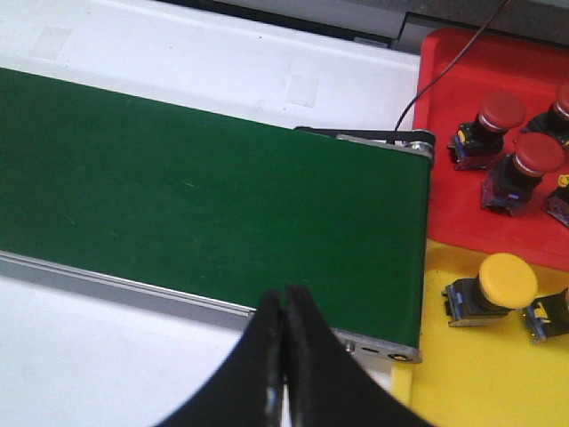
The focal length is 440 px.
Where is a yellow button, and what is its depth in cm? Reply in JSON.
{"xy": [506, 280], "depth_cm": 29.3}
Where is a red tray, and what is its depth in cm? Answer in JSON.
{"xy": [453, 214], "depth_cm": 39.9}
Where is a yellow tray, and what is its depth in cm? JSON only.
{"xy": [462, 374], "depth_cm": 33.7}
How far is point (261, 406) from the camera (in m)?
0.065
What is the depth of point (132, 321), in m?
0.346
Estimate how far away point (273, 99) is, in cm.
45.9
